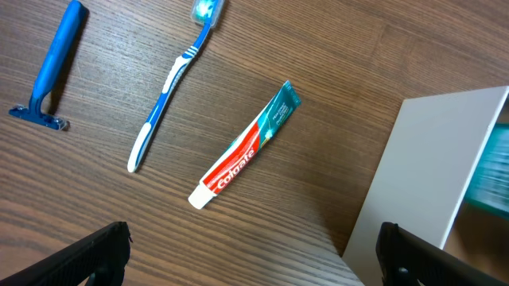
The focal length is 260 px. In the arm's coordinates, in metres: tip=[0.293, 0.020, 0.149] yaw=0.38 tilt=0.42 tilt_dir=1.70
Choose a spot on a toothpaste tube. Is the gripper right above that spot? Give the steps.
Toothpaste tube: at (246, 145)
Where the gripper would land: (236, 173)
Error right in the picture ≈ 0.009 m
Error up in the picture ≈ 0.025 m
Picture right, in the arm's axes = (cos(yaw), sin(yaw)) = (cos(0.38), sin(0.38)) = (0.929, 0.371)
Picture up, in the arm's axes = (-sin(yaw), cos(yaw)) = (-0.371, 0.929)
Move = error right · picture right + error up · picture up = 0.009 · (0.929, 0.371) + 0.025 · (-0.371, 0.929) = (-0.001, 0.027) m
Target = tip + move = (0.293, 0.020) + (-0.001, 0.027) = (0.292, 0.047) m
Distance to move = √((-0.001)² + 0.027²) = 0.027 m
Lined up (within 0.02 m)? 0.027 ≥ 0.02, so no
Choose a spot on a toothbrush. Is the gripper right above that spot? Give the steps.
Toothbrush: at (205, 11)
Where the gripper would land: (236, 173)
Error right in the picture ≈ -0.028 m
Error up in the picture ≈ 0.145 m
Picture right, in the arm's axes = (cos(yaw), sin(yaw)) = (cos(0.38), sin(0.38)) = (0.929, 0.371)
Picture up, in the arm's axes = (-sin(yaw), cos(yaw)) = (-0.371, 0.929)
Move = error right · picture right + error up · picture up = -0.028 · (0.929, 0.371) + 0.145 · (-0.371, 0.929) = (-0.080, 0.124) m
Target = tip + move = (0.293, 0.020) + (-0.080, 0.124) = (0.213, 0.144) m
Distance to move = √((-0.080)² + 0.124²) = 0.148 m
Lined up (within 0.02 m)? 0.148 ≥ 0.02, so no
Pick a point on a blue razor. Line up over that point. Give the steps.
Blue razor: at (30, 114)
Where the gripper would land: (236, 173)
Error right in the picture ≈ -0.175 m
Error up in the picture ≈ 0.050 m
Picture right, in the arm's axes = (cos(yaw), sin(yaw)) = (cos(0.38), sin(0.38)) = (0.929, 0.371)
Picture up, in the arm's axes = (-sin(yaw), cos(yaw)) = (-0.371, 0.929)
Move = error right · picture right + error up · picture up = -0.175 · (0.929, 0.371) + 0.050 · (-0.371, 0.929) = (-0.181, -0.018) m
Target = tip + move = (0.293, 0.020) + (-0.181, -0.018) = (0.112, 0.002) m
Distance to move = √((-0.181)² + (-0.018)²) = 0.182 m
Lined up before the move (within 0.02 m)? 0.182 ≥ 0.02, so no
